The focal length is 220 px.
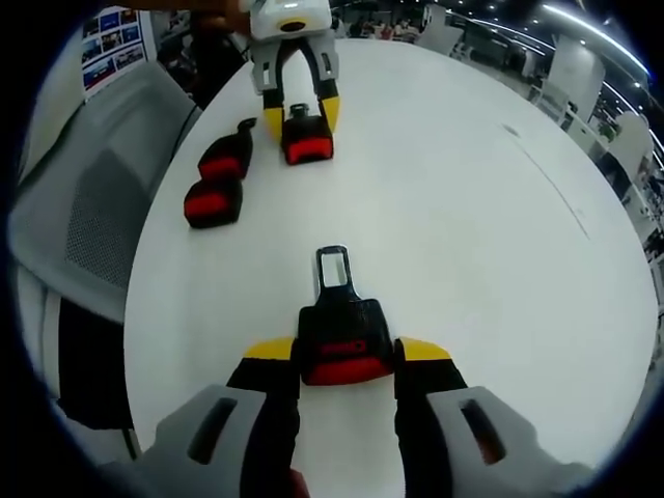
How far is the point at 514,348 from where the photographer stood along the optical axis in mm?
125

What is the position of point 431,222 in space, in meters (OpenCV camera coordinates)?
(0.086, -0.025, 0.190)

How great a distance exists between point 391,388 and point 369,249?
106mm

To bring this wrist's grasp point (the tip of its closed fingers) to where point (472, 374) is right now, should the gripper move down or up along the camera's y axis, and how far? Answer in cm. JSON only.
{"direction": "down", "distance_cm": 2.9}

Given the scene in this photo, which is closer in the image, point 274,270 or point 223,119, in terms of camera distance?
point 274,270

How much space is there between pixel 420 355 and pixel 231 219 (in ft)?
0.58

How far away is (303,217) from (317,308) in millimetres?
91

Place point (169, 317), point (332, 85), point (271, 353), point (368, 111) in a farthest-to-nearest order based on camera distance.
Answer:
point (368, 111)
point (332, 85)
point (169, 317)
point (271, 353)

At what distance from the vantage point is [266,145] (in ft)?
0.83

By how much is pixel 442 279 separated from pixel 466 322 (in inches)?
1.56

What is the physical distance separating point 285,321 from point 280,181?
143 millimetres

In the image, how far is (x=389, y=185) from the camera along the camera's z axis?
0.697 ft

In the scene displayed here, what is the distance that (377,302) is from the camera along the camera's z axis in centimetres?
13.1

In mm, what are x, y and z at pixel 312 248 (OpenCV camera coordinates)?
(-20, -1, 173)

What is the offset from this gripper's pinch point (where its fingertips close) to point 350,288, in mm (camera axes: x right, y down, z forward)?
(4, -35, 19)

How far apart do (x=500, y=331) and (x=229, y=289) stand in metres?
0.22

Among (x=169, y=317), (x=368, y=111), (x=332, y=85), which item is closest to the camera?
(x=169, y=317)

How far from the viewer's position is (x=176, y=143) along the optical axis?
0.939 ft

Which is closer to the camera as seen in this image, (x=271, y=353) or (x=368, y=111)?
(x=271, y=353)

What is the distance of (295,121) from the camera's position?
8.57 inches

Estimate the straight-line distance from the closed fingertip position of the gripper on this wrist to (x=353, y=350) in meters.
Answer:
0.02

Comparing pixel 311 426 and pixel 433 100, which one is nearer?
pixel 311 426

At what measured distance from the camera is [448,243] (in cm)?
17.8

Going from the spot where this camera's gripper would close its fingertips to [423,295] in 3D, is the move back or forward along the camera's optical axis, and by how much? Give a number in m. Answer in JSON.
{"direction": "forward", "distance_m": 0.028}

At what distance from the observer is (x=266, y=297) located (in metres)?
0.15

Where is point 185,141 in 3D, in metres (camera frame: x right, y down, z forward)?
(-0.264, -0.186, 0.279)

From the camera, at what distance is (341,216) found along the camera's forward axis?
0.628 feet
